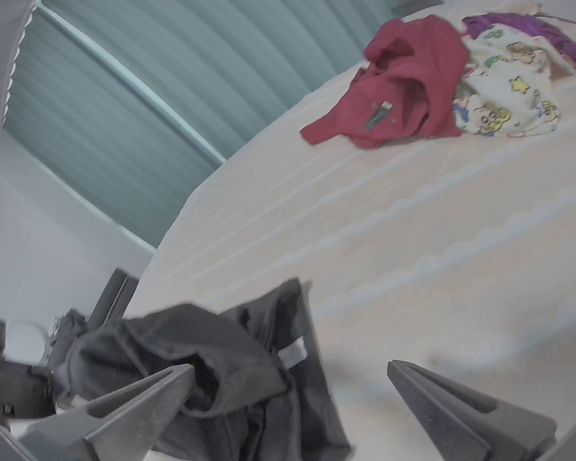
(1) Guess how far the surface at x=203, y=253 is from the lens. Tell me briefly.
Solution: Approximately 50.0 cm.
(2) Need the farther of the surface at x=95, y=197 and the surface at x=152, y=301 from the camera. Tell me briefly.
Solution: The more distant is the surface at x=95, y=197.
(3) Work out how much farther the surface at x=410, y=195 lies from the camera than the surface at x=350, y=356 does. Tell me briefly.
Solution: About 6.3 cm further away.
